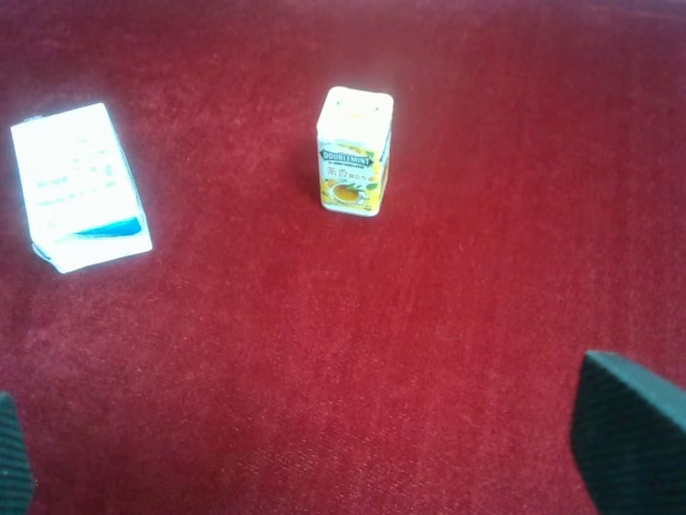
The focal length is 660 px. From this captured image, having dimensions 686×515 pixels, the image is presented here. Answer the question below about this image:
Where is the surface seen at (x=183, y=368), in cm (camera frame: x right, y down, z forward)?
(-9.8, 5.8, 39.2)

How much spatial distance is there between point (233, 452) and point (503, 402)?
155 millimetres

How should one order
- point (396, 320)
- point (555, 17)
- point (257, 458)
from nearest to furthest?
point (257, 458), point (396, 320), point (555, 17)

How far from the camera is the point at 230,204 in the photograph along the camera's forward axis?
0.461 meters

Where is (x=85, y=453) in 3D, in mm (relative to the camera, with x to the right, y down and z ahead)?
(-145, 100, 364)

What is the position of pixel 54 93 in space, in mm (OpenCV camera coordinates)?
(-232, -139, 522)

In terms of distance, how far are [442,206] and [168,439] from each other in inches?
9.20

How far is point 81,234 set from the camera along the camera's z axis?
406mm

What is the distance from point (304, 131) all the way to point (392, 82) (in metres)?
0.087

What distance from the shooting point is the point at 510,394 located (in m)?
0.383

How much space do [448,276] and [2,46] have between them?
1.385 ft

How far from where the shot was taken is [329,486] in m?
0.354

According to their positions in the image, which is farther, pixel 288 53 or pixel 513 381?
pixel 288 53

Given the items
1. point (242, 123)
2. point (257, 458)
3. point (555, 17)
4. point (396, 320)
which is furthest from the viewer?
point (555, 17)

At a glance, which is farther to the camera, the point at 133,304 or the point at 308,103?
the point at 308,103

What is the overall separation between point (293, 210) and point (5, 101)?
253mm

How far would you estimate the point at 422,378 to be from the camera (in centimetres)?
38.8

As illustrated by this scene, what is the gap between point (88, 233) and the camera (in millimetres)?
407

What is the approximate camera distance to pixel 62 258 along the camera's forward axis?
416 mm

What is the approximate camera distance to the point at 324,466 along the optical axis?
1.182ft

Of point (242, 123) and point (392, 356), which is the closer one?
point (392, 356)

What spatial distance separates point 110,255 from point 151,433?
125 mm

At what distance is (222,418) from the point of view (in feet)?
1.230
